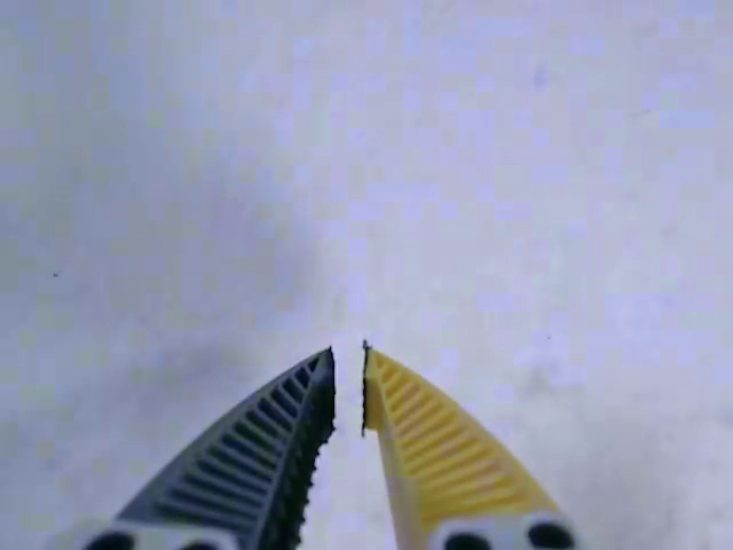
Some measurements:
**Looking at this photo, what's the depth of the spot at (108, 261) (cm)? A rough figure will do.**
14 centimeters

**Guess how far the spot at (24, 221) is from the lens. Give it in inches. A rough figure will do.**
5 inches

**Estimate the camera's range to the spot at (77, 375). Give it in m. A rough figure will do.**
0.14 meters

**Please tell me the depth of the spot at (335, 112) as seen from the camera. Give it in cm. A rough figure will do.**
16 centimeters

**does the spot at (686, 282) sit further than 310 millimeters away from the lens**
no

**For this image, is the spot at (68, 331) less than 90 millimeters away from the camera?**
no

